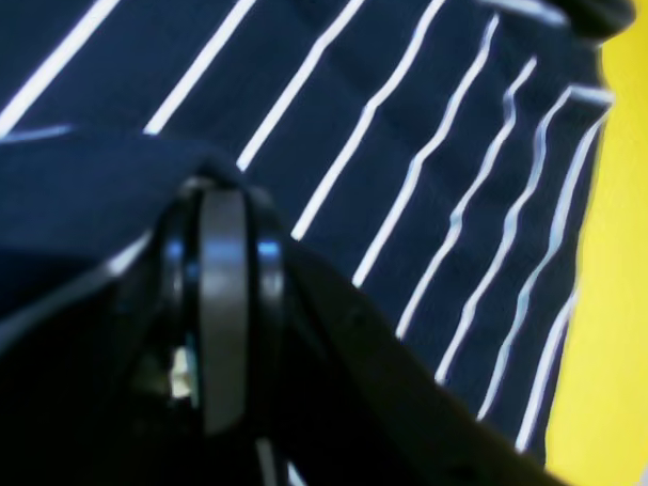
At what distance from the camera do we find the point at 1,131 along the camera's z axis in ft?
0.365

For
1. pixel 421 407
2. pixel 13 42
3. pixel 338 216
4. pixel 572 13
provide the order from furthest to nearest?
1. pixel 572 13
2. pixel 338 216
3. pixel 13 42
4. pixel 421 407

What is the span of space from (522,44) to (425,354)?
13.3 cm

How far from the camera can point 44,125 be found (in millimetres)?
119

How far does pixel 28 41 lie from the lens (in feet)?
0.393

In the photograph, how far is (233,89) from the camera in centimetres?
15.8

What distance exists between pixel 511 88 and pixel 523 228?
0.182 ft

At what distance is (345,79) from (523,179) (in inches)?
3.96

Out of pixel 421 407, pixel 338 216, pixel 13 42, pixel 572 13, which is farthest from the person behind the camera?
pixel 572 13

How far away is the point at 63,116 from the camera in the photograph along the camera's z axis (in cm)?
12.4

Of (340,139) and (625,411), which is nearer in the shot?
(340,139)

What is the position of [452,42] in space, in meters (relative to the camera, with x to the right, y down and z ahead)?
(0.044, -0.072, 0.222)

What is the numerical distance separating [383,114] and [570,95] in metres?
0.115

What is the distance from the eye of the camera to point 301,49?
0.174 metres

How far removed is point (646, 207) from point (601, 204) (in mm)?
47

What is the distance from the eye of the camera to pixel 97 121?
130 millimetres

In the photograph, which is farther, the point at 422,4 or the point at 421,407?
the point at 422,4

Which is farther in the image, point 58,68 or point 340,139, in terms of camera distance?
point 340,139

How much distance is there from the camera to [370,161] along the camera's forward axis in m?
0.195

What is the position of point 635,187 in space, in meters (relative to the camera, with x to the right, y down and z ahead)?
(0.151, -0.027, 0.318)

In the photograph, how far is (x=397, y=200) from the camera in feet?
0.664

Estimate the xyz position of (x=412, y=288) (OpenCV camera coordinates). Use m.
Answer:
(0.029, 0.016, 0.206)

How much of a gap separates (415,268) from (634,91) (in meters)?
0.181
